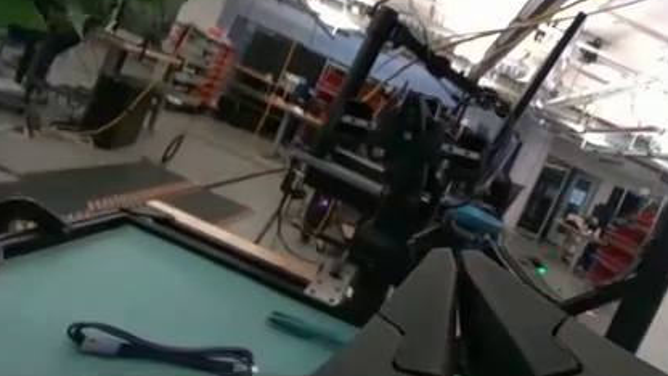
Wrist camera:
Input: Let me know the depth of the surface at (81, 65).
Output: 459.8 cm.
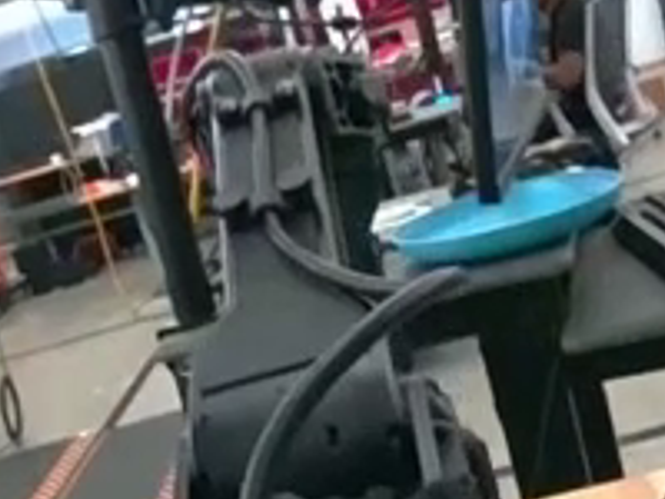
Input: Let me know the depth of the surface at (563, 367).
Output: 109.7 cm.
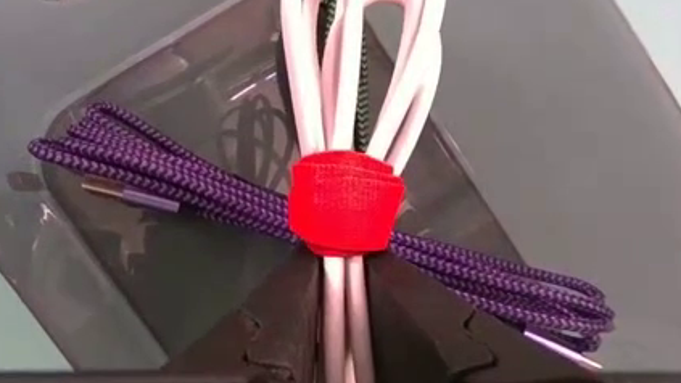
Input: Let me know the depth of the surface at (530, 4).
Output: 23.0 cm.
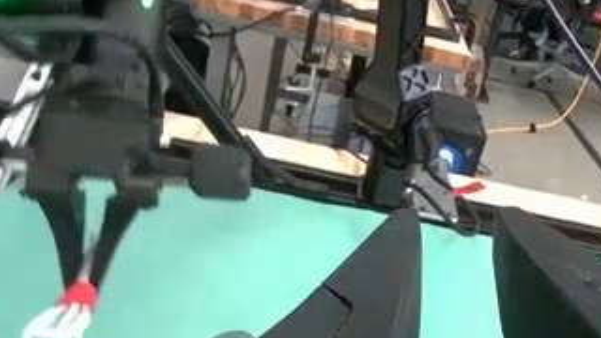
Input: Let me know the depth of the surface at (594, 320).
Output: 6.3 cm.
